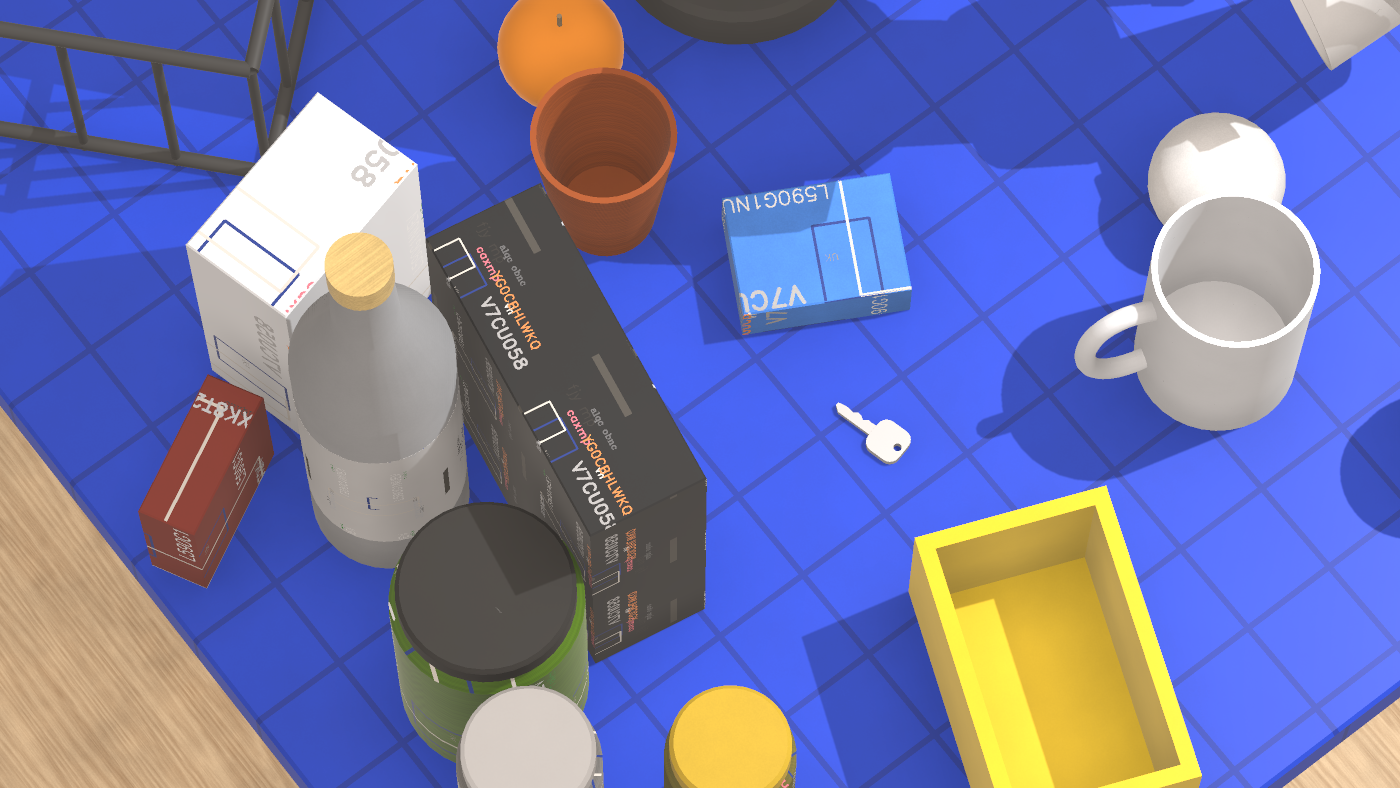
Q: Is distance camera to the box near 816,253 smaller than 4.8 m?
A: yes
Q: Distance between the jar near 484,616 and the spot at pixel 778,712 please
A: 0.14 m
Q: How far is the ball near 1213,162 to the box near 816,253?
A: 0.20 m
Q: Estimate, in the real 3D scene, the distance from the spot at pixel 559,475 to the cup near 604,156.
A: 0.29 m
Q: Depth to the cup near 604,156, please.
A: 2.88 m
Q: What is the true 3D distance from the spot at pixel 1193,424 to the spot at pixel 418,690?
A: 0.41 m
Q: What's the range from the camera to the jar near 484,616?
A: 2.66 m
